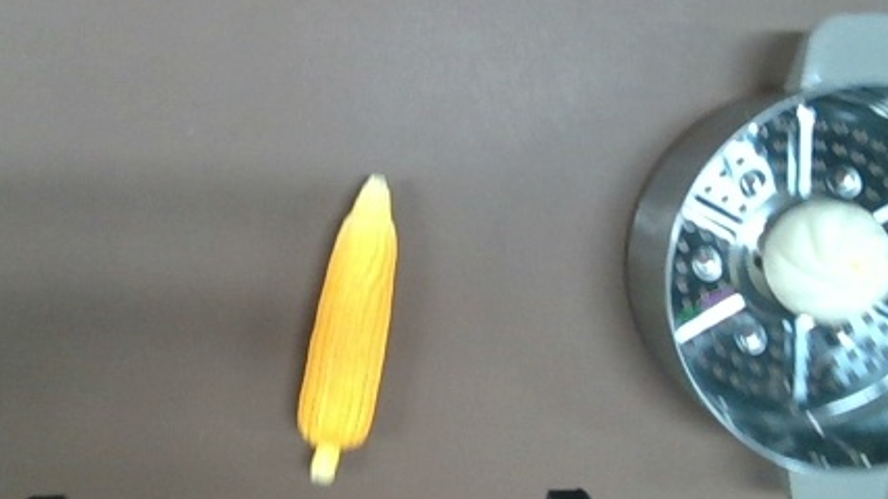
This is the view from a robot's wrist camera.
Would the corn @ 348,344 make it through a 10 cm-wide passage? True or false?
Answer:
true
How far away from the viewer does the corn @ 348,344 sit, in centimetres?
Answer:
That's 50.2 cm.
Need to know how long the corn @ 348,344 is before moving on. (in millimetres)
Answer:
205 mm.
